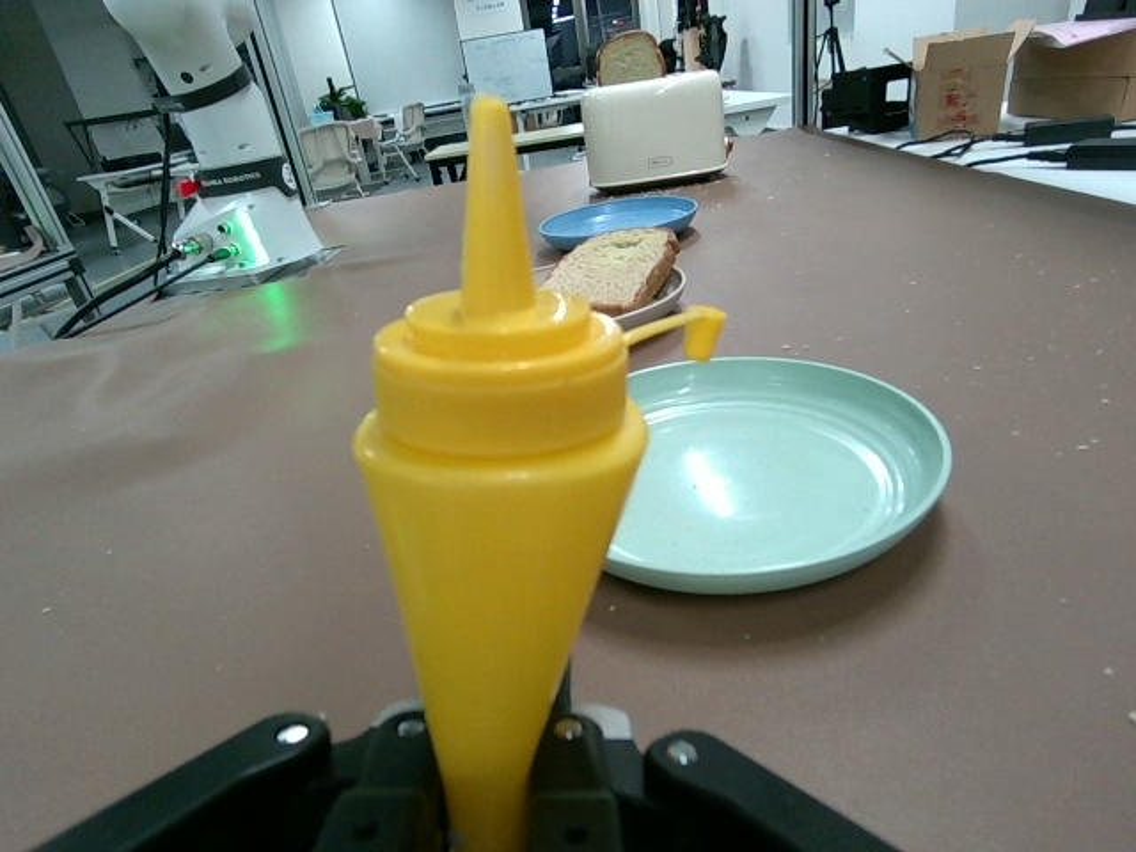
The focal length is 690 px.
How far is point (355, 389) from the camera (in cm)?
53.8
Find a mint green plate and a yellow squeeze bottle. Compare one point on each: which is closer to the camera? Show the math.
Mint green plate: at (787, 471), depth ≈ 34.0 cm
Yellow squeeze bottle: at (503, 439), depth ≈ 8.1 cm
Comparison: 8.1 < 34.0
Answer: yellow squeeze bottle
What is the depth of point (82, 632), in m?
0.317
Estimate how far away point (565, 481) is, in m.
0.082
